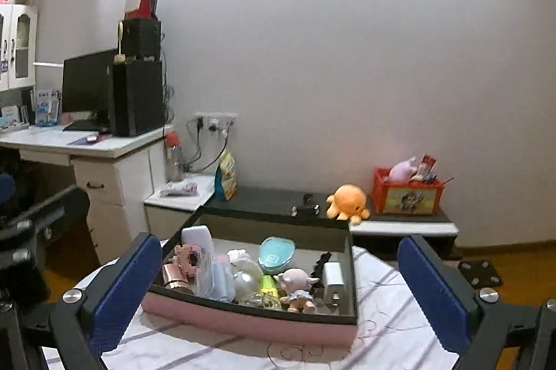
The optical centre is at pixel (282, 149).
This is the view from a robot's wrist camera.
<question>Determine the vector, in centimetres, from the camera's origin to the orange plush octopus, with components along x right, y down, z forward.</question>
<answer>(29.1, 19.5, 116.3)</answer>
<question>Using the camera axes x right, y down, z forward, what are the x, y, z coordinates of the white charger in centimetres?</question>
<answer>(7.5, 16.1, 35.4)</answer>
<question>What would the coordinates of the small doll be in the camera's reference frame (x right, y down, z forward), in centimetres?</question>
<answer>(2.5, 17.0, 34.8)</answer>
